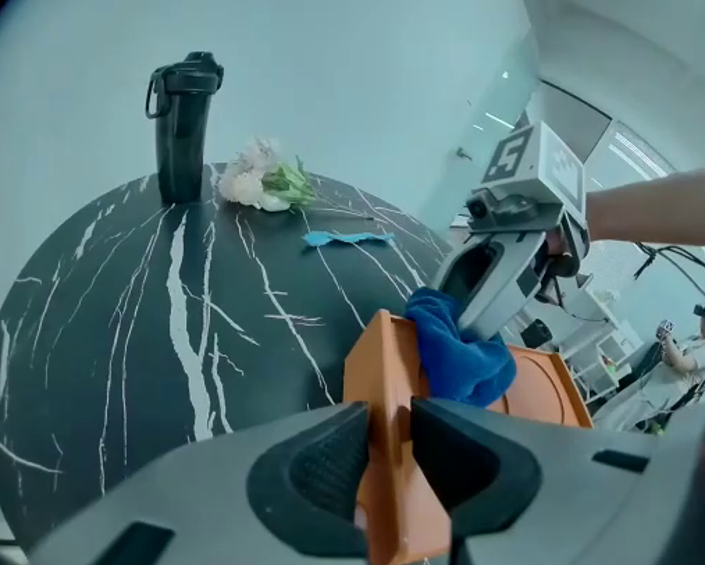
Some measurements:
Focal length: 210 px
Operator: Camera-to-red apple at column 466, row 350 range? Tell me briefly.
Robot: I don't see any red apple in this image.
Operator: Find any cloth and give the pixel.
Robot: column 459, row 351
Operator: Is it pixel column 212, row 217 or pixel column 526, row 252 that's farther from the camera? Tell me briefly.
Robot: Pixel column 212, row 217, I'd say.
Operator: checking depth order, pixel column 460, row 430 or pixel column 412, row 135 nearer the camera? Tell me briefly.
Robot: Pixel column 460, row 430 is closest.
